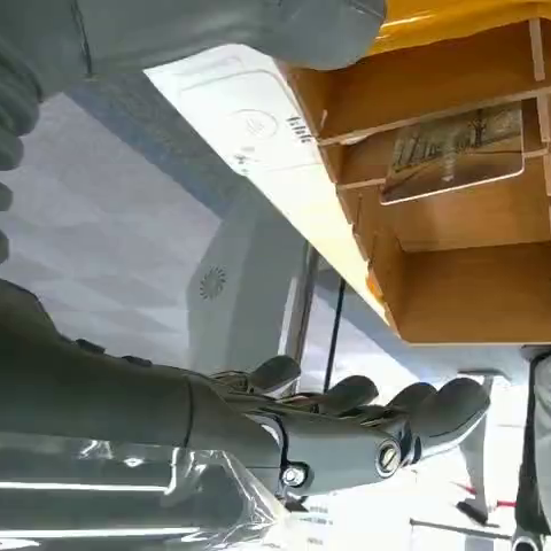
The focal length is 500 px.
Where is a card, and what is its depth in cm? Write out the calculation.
Pixel: (456, 150)
Opposite edges: (389, 167), (521, 137)
Apparent span = sqrt((521 - 389)**2 + (167 - 137)**2) = 135 px
True span ~ 5.6 cm
Distance from the camera = focal length * true span / apparent span = 500 * 5.6 / 135 = 20.7 cm
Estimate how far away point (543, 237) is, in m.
0.306
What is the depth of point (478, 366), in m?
3.561
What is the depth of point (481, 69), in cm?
21.0
